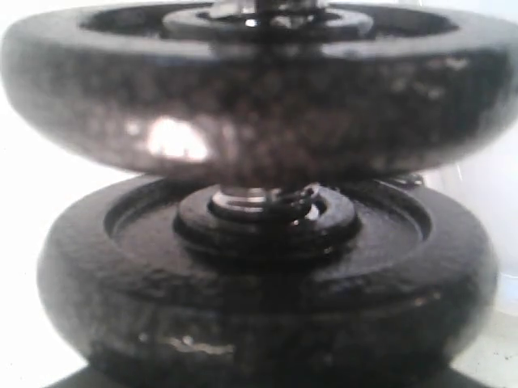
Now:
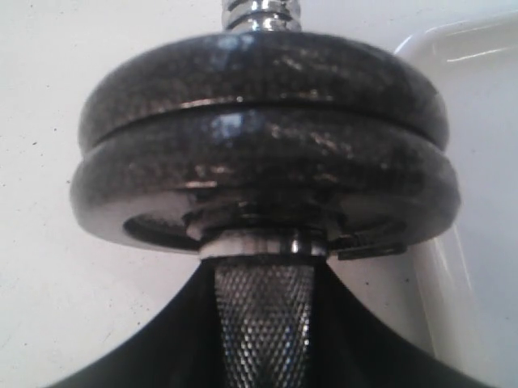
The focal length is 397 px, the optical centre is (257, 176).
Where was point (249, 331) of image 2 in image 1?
out of view
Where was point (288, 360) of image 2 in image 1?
out of view
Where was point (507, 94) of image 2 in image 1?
out of view
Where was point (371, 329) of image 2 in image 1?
on the gripper
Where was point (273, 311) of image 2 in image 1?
out of view
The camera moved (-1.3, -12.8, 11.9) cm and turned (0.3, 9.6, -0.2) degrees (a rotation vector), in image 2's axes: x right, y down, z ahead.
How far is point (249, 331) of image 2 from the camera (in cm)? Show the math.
Match in image 1: out of view, so can't triangulate
Estimated depth ≈ 7.8 cm
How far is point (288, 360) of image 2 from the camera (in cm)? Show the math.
Match in image 1: out of view, so can't triangulate
Estimated depth ≈ 7.7 cm
